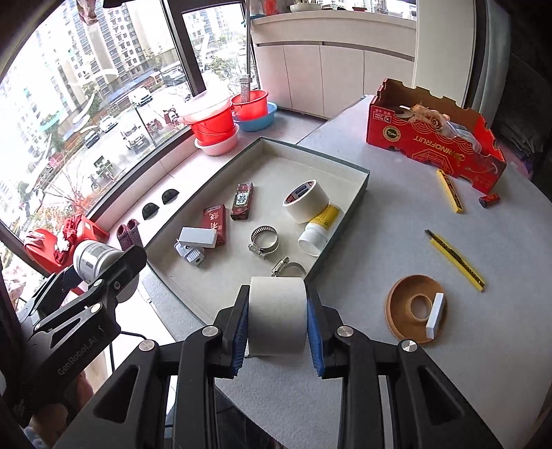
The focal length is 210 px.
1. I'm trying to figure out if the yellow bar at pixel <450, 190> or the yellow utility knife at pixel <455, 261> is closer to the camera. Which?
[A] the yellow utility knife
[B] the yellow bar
A
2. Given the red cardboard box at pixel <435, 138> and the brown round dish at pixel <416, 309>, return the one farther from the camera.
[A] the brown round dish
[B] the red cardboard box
B
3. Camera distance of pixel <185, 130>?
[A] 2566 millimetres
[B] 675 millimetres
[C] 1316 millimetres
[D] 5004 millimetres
C
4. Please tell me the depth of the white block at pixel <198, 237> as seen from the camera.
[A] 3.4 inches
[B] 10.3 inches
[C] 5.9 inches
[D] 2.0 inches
B
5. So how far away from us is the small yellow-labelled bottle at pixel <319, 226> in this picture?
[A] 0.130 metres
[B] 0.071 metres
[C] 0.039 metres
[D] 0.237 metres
D
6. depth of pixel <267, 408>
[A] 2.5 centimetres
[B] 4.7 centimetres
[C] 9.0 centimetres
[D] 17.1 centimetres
D
